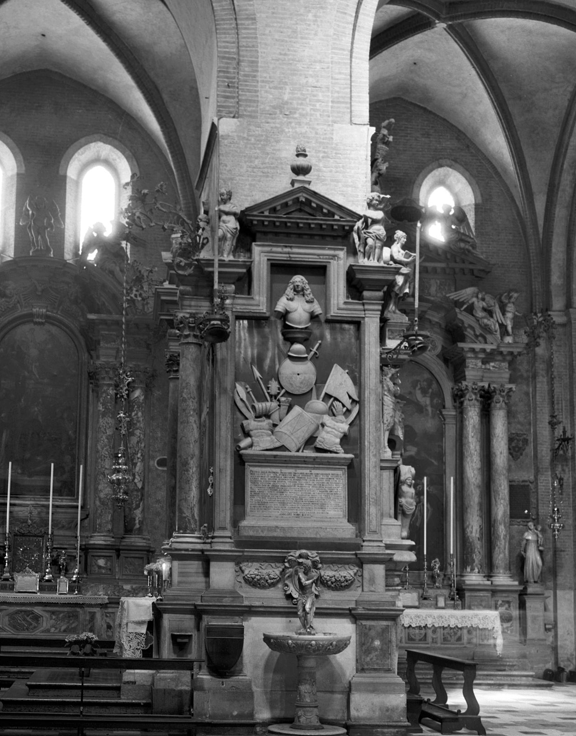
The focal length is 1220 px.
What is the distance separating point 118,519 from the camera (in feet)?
68.4

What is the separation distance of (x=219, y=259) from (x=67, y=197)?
10.4 meters

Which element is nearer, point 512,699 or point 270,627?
point 270,627

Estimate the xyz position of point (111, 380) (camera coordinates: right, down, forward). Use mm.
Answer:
(-3062, 216, 21197)

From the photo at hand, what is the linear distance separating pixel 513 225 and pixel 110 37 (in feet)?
27.6

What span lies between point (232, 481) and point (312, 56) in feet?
15.8

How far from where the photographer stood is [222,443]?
1234 centimetres

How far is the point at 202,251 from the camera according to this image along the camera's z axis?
42.6 feet

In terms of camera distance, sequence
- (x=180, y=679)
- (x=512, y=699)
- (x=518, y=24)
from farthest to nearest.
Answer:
(x=518, y=24), (x=512, y=699), (x=180, y=679)

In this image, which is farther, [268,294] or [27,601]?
[27,601]

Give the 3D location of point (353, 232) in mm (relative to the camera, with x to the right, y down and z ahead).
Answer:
(692, -1440, 12990)

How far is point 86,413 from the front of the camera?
2126cm

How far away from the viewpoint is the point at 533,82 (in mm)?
22203

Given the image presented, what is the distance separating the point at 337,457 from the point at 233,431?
1084mm

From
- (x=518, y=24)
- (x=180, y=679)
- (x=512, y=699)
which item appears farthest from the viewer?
(x=518, y=24)

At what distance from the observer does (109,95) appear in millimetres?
22566

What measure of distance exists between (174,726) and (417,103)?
15.3 meters

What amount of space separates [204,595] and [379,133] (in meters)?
6.17

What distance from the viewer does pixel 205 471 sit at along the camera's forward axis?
41.7 ft

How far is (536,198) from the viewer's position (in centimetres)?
2327

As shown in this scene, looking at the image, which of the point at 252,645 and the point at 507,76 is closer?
the point at 252,645

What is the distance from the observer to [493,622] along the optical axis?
1927 cm

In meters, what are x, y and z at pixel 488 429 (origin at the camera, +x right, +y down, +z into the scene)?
(3.66, 1.12, 22.31)
